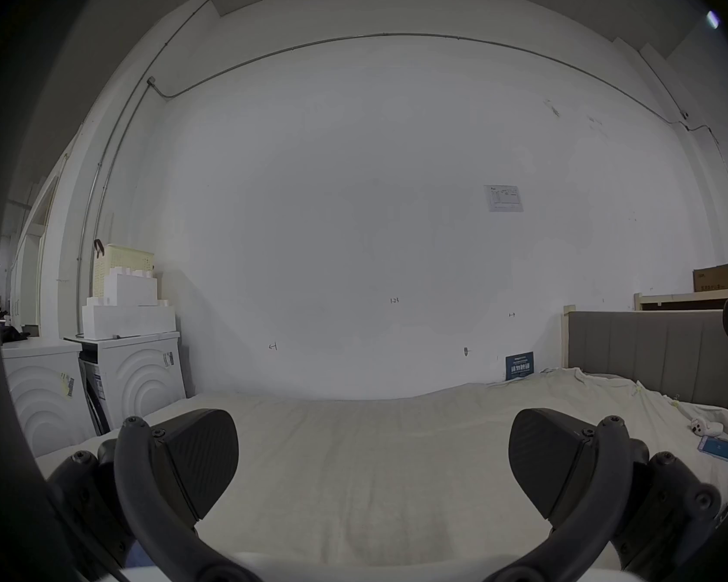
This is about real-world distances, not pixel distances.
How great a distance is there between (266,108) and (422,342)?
1.819 metres

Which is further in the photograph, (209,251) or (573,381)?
(209,251)

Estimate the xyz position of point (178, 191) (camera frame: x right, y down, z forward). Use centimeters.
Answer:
(-134.5, -70.9, 135.2)

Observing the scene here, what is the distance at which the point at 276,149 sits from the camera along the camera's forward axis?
1.289 m

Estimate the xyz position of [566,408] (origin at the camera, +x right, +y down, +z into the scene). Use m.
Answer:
(0.691, 0.408, 0.591)

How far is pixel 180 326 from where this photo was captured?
4.230ft

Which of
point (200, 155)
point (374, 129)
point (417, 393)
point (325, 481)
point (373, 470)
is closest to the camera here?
point (325, 481)

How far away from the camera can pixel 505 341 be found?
3.670 ft

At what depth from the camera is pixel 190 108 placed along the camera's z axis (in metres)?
1.412

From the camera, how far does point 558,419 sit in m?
0.055

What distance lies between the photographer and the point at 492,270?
1.149 m

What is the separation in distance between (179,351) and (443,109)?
2295mm

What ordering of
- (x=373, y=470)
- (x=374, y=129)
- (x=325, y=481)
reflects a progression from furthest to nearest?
(x=374, y=129) → (x=373, y=470) → (x=325, y=481)

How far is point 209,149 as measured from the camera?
134.5 cm

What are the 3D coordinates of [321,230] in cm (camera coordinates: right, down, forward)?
(-22.3, -31.3, 123.4)

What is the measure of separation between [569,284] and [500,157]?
862 mm

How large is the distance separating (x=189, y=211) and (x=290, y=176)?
0.763 metres

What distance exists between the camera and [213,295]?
1.276m

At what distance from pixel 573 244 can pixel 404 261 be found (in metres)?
1.078

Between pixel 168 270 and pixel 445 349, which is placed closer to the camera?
pixel 445 349

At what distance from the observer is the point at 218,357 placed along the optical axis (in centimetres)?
125.0

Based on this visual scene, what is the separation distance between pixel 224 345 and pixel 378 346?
87.7 centimetres
